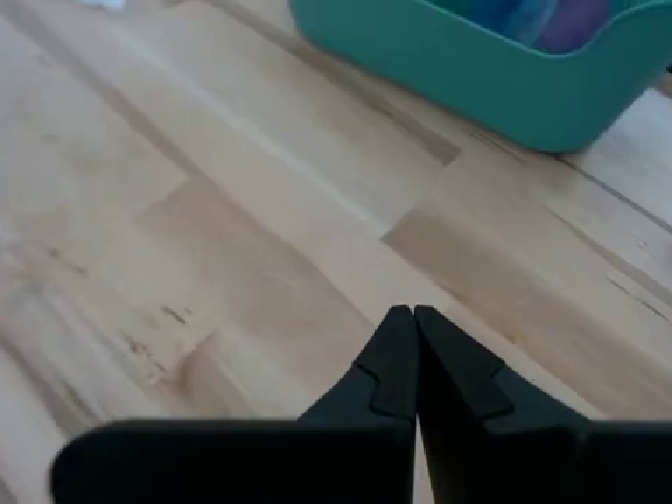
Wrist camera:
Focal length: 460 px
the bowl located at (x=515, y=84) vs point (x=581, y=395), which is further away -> bowl located at (x=515, y=84)
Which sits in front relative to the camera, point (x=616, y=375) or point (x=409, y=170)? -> point (x=616, y=375)
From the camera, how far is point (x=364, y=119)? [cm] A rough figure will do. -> 31
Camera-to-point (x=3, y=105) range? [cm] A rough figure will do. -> 32
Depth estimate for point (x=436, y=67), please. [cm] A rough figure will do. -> 28
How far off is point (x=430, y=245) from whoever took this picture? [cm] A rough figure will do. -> 26
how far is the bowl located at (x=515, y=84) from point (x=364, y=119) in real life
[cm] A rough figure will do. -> 10
